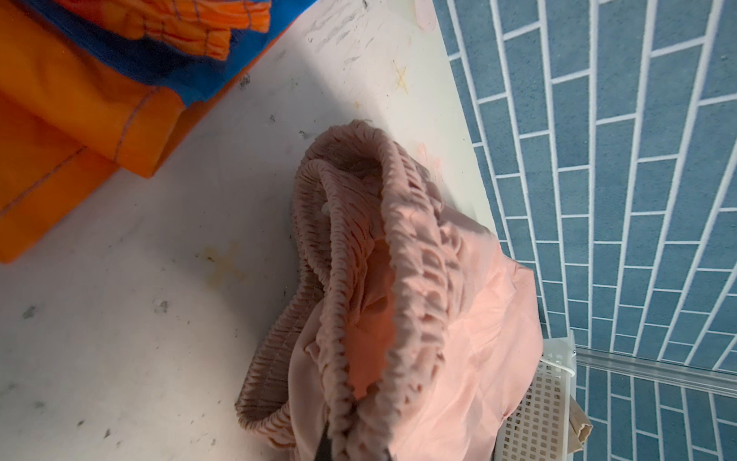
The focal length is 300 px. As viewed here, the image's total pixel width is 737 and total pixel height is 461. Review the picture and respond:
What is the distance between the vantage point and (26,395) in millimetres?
83

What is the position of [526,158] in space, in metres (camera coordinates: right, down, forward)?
(0.226, -0.094, 0.455)

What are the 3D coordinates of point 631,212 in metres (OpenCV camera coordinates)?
(0.375, -0.023, 0.458)

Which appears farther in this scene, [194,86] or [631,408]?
[631,408]

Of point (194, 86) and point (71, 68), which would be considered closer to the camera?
point (71, 68)

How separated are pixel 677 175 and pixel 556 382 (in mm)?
323

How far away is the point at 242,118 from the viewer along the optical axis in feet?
0.48

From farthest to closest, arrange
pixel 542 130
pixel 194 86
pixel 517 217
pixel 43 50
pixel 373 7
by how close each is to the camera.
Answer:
1. pixel 517 217
2. pixel 542 130
3. pixel 373 7
4. pixel 194 86
5. pixel 43 50

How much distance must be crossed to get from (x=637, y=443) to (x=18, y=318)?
0.99 meters

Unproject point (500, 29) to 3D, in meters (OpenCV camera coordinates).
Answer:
(0.143, -0.205, 0.354)

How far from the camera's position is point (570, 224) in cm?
51.4

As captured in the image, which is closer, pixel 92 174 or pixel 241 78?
pixel 92 174

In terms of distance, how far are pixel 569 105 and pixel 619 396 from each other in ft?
2.31

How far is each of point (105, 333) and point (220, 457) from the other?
77 mm

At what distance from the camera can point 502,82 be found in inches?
15.43

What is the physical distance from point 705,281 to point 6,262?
759mm

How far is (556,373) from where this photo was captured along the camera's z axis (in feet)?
1.68

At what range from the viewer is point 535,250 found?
1.930ft

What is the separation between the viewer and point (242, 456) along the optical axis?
5.60 inches

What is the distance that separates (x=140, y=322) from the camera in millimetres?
109

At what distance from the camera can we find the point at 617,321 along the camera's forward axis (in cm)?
66.2

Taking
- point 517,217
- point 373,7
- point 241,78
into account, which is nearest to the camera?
point 241,78

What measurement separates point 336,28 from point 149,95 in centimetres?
14.9
